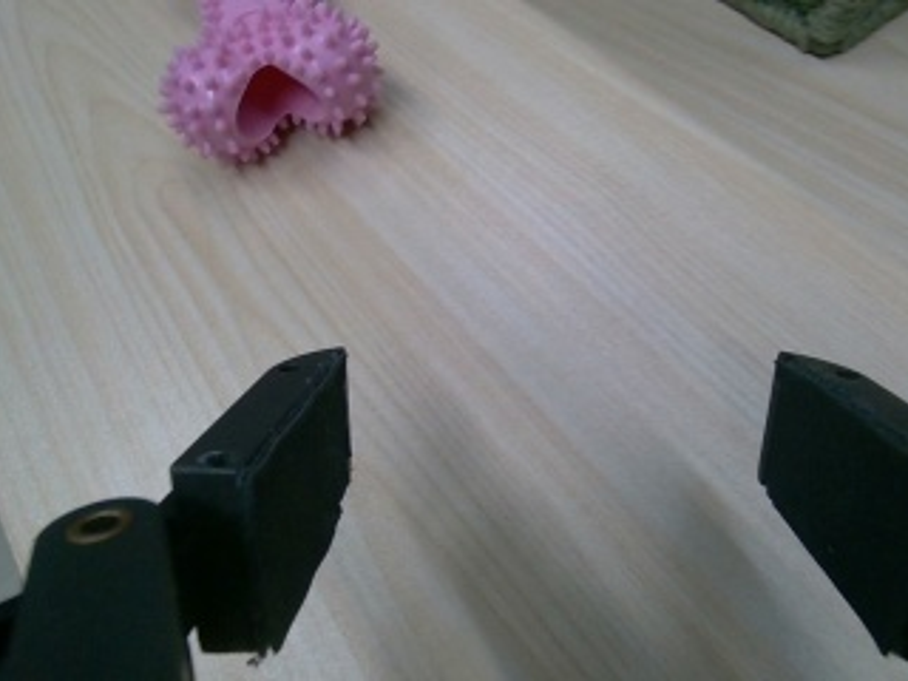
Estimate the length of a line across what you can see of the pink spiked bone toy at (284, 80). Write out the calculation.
Physical span: about 5.4 cm
Endpoints: (163, 80), (375, 80)
Span in the image = 375 - 163 = 212 px
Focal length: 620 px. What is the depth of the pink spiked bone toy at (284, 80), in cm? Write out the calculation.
Depth = focal length * physical span / span in the image = 620 * 5.4 / 212 = 15.8 cm
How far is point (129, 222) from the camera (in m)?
0.173
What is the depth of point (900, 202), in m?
0.148
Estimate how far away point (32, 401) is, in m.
0.150
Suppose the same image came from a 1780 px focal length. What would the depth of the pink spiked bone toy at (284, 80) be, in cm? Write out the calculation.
Depth = focal length * physical span / span in the image = 1780 * 5.4 / 212 = 45.3 cm
